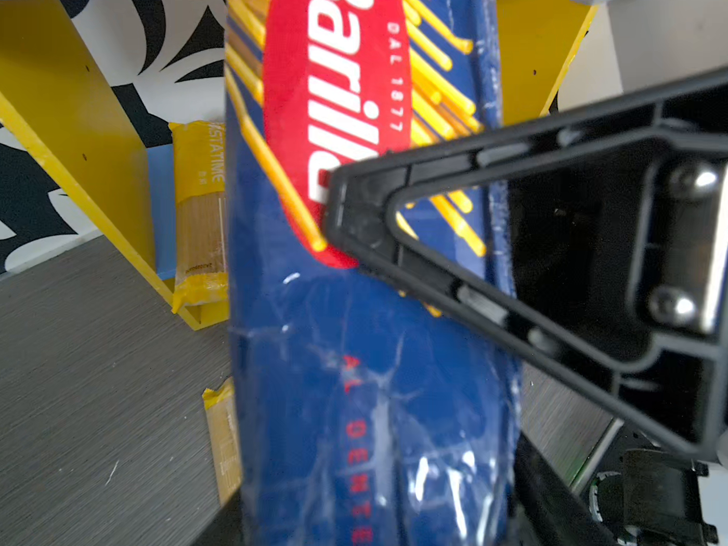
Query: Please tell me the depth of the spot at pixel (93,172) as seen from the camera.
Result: Around 32.6 cm.
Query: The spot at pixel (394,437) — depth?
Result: Around 6.8 cm.
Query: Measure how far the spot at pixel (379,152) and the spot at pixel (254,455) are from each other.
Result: Around 6.3 cm.
